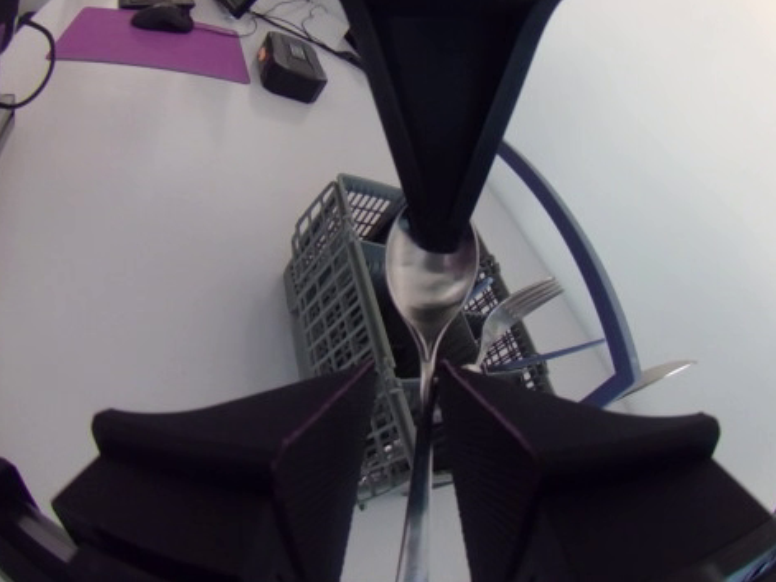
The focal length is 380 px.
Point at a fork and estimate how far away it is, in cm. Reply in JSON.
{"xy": [537, 292], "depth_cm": 22.6}
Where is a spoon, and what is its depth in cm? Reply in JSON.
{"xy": [429, 276], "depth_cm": 10.7}
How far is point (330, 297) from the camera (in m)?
0.250
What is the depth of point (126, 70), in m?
0.346
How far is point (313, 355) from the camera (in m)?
0.264
